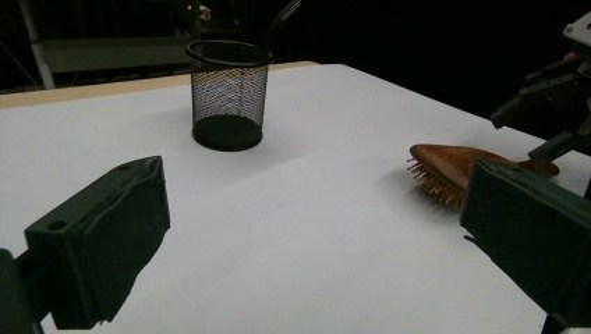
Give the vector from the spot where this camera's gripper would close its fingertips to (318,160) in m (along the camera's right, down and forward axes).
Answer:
(0.016, -0.009, 0.237)

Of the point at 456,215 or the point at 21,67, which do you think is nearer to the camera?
the point at 456,215

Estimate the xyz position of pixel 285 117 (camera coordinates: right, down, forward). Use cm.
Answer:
(-1.5, -7.0, 43.0)

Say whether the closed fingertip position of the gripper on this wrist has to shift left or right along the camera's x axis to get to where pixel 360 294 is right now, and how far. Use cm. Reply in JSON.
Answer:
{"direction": "right", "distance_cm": 3.5}

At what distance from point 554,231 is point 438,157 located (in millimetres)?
242

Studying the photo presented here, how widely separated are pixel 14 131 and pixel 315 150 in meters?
0.316

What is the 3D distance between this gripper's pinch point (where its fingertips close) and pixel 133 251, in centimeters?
6.5

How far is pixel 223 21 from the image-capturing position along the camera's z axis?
7.274ft

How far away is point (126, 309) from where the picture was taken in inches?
6.99

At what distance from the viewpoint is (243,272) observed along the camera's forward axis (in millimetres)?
211

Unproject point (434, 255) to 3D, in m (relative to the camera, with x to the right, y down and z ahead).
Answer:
(0.116, 0.074, 0.252)

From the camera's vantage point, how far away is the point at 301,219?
0.265 meters

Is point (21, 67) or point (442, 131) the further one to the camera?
point (21, 67)

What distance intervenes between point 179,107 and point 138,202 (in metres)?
0.364

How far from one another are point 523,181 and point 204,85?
0.280 meters

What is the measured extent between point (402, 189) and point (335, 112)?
19.6 centimetres

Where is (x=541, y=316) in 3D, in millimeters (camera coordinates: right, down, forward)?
(177, 108, 217)

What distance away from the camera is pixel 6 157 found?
27.0cm

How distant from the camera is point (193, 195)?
268 millimetres

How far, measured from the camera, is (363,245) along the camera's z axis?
249 millimetres

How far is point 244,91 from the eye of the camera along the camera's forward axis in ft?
0.995

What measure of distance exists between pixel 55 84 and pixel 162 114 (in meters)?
1.485

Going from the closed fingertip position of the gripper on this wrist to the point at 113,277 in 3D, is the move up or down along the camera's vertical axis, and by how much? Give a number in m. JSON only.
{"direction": "down", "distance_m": 0.023}

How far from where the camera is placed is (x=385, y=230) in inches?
10.57

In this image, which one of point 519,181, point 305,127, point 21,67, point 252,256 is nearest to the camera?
point 519,181

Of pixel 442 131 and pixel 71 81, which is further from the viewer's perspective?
pixel 71 81

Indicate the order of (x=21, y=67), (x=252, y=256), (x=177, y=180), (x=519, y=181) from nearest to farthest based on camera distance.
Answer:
1. (x=519, y=181)
2. (x=252, y=256)
3. (x=177, y=180)
4. (x=21, y=67)
